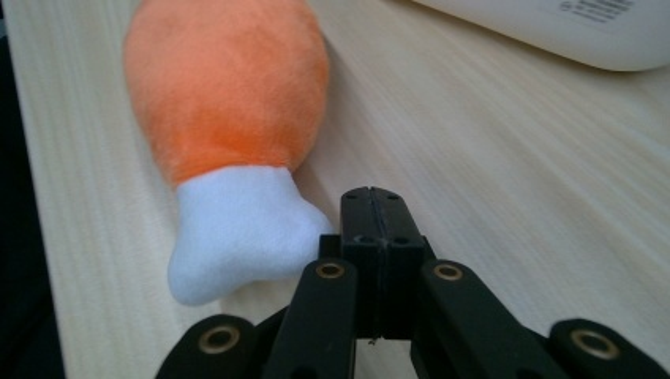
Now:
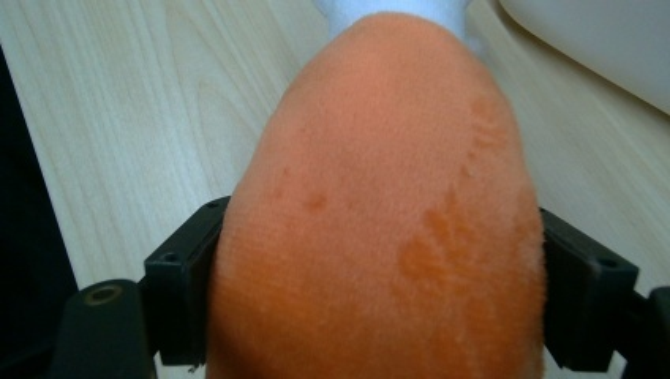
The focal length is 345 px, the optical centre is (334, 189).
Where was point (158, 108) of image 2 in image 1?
[115, 57]
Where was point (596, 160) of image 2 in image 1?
[438, 61]
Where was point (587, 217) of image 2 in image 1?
[432, 96]
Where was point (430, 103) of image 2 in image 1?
out of view
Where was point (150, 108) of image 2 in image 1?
[109, 57]
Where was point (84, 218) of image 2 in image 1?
[46, 129]
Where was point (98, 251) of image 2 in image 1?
[53, 149]
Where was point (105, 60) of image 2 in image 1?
[80, 32]
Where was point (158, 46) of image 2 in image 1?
[121, 21]
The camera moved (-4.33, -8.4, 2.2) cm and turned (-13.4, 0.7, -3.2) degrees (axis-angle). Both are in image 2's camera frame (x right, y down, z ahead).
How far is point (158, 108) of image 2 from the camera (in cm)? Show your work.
In image 1: (115, 57)
Lens distortion: small
Without the rotation = (115, 57) rotated by (13.4, -0.7, 3.2) degrees = (90, -63)
Disparity in y = -63 - 108 = -171 px
Pixels from centre = -63 - 189 = -252 px
Depth = (focal length * move down - pixels from centre * move ahead) / disparity = (345 * (-8.4) - (-252) * 2.2) / (-171) = (-2898 - (-554.4)) / (-171) = -2343.6 / (-171) = 13.7 cm
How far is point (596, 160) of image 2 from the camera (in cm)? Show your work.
In image 1: (438, 61)
Lens distortion: small
Without the rotation = (438, 61) rotated by (13.4, -0.7, 3.2) degrees = (456, -34)
Disparity in y = -34 - 160 = -194 px
Pixels from centre = -34 - 189 = -223 px
Depth = (focal length * move down - pixels from centre * move ahead) / disparity = (345 * (-8.4) - (-223) * 2.2) / (-194) = (-2898 - (-490.6)) / (-194) = -2407.4 / (-194) = 12.4 cm
